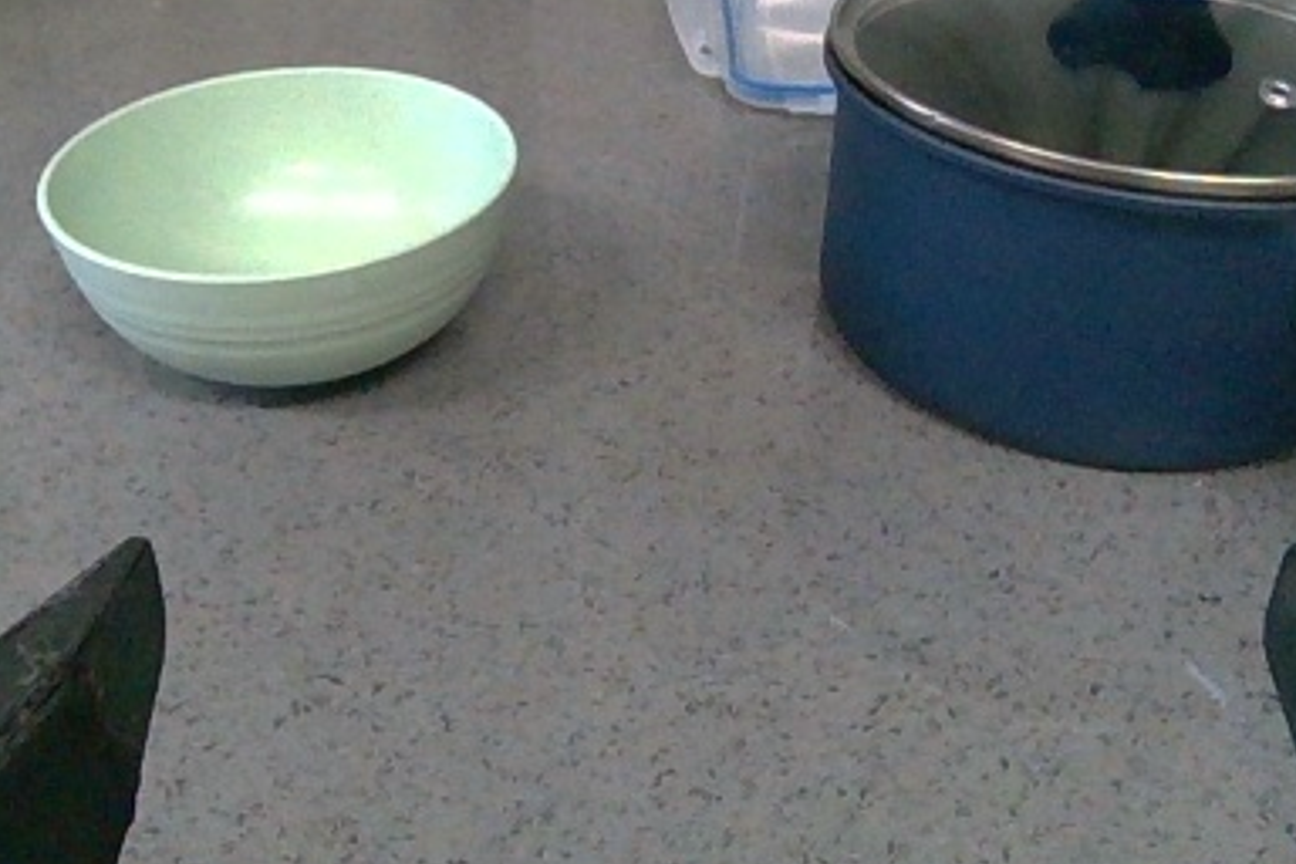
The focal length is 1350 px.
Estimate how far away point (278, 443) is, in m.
0.355
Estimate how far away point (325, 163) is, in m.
0.433
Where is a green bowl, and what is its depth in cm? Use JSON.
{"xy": [275, 221], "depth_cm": 42.8}
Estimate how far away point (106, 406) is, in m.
0.369
